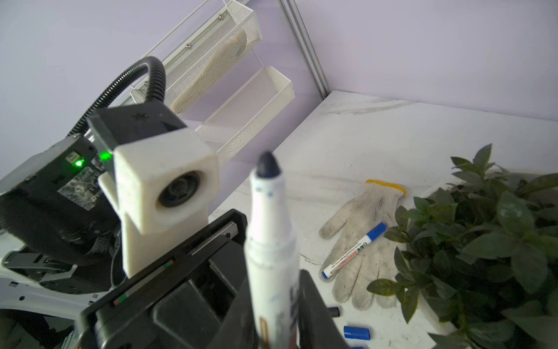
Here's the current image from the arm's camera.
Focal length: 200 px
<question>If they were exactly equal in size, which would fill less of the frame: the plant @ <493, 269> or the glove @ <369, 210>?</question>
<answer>the glove</answer>
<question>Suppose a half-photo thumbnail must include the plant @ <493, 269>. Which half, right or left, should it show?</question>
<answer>right</answer>
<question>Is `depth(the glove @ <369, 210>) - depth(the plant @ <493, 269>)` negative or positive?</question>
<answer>positive</answer>
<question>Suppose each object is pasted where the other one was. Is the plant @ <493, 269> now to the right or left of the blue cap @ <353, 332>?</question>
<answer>left</answer>
